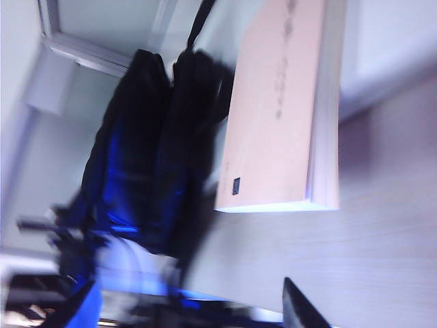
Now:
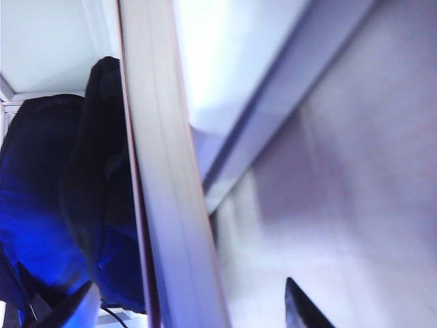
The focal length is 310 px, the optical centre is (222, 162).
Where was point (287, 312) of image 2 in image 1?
on the gripper
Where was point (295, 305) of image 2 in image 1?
on the gripper
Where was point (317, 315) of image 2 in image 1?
on the gripper
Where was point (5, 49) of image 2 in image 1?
out of view
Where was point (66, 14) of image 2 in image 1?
out of view
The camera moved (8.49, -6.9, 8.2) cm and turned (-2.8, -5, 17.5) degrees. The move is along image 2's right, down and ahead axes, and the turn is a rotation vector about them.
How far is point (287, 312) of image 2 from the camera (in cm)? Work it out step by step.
Match in image 1: it moves with the camera, so can't triangulate
Depth by eye ≈ 9.6 cm
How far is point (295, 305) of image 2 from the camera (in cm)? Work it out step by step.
Match in image 1: it moves with the camera, so can't triangulate
Depth by eye ≈ 8.5 cm
